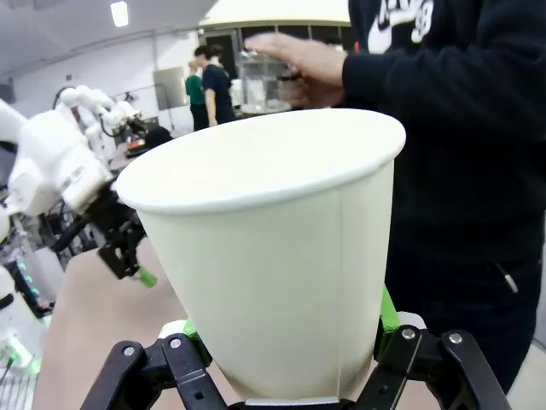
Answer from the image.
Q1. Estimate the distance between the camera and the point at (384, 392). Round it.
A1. 3 in or so.

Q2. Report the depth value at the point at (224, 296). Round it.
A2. I'd estimate 3 in.

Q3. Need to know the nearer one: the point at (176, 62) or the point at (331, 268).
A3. The point at (331, 268), by the look of it.

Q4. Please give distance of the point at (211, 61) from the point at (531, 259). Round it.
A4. About 171 in apart.

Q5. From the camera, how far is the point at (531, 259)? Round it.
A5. 13 in.

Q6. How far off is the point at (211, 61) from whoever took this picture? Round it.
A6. Somewhere near 154 in.

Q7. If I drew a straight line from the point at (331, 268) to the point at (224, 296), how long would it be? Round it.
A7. Around 1 in.

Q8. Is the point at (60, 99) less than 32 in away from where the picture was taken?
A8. no

